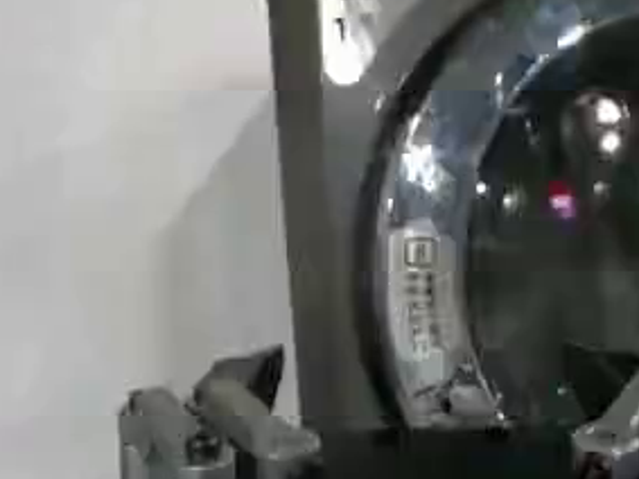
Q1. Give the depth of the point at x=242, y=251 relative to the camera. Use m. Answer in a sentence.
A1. The picture puts the point at x=242, y=251 at a depth of 1.4 meters.

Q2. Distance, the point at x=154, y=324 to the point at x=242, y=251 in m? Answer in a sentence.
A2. The point at x=242, y=251 lies at a distance from the point at x=154, y=324 of about 0.2 meters.

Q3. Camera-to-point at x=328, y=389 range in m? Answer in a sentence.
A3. The distance between the lens and the point at x=328, y=389 is 0.6 meters.

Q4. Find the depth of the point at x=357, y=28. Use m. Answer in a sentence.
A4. Seen from the camera, the point at x=357, y=28 lies at a depth of 0.6 meters.

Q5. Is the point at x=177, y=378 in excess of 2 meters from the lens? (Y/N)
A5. N

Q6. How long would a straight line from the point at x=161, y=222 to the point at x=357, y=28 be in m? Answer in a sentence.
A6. The Euclidean distance from the point at x=161, y=222 to the point at x=357, y=28 measures 0.9 meters.

